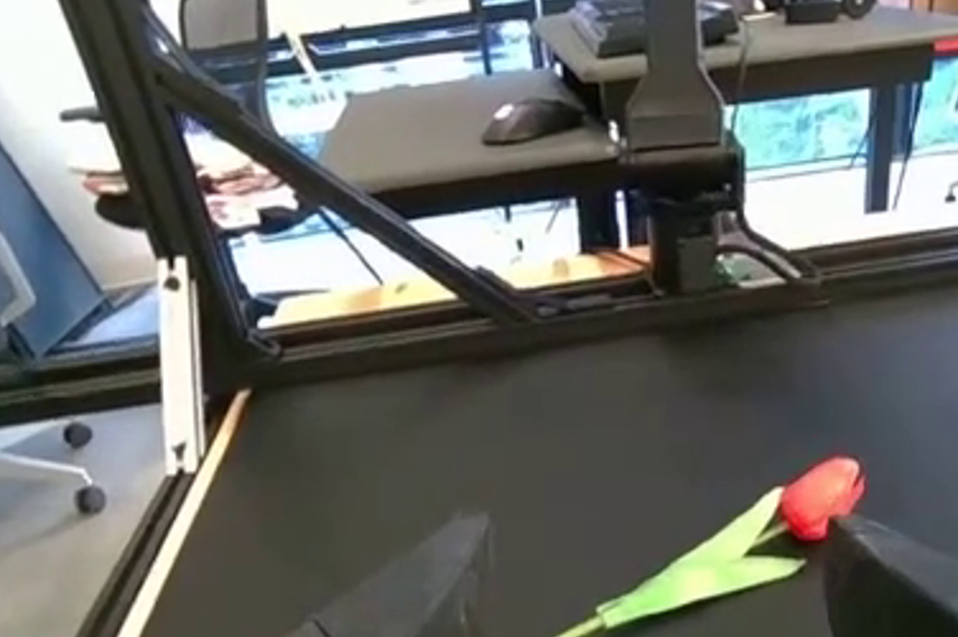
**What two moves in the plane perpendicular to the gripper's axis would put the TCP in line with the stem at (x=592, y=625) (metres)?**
left by 0.015 m; down by 0.165 m

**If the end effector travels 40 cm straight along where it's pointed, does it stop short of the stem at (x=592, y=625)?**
no

